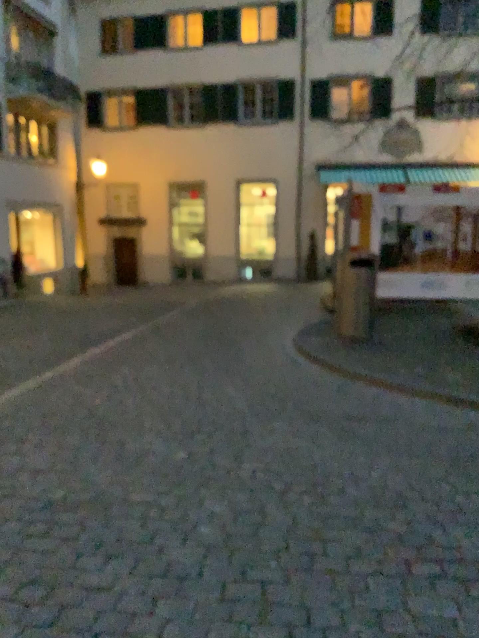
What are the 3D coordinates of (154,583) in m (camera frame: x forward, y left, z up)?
(2.23, 0.35, -1.12)

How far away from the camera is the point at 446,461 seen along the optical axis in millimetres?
3479

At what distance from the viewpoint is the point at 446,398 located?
469cm

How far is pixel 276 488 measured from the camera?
3.10 m

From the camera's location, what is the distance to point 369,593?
7.13 feet

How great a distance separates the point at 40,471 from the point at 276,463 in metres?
1.47

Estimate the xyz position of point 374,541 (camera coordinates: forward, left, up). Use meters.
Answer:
(2.54, -0.64, -1.08)

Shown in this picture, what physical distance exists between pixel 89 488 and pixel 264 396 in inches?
81.0

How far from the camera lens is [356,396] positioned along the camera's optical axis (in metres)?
4.82

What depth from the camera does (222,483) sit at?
3.15 meters

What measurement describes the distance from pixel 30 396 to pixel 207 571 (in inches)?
125

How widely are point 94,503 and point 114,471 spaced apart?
0.41m

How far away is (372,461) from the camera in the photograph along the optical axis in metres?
3.47

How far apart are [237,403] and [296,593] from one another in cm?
250

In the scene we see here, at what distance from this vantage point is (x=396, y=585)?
2.22 m

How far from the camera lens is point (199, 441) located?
381cm

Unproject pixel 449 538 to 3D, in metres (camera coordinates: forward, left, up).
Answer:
(2.57, -1.00, -1.07)
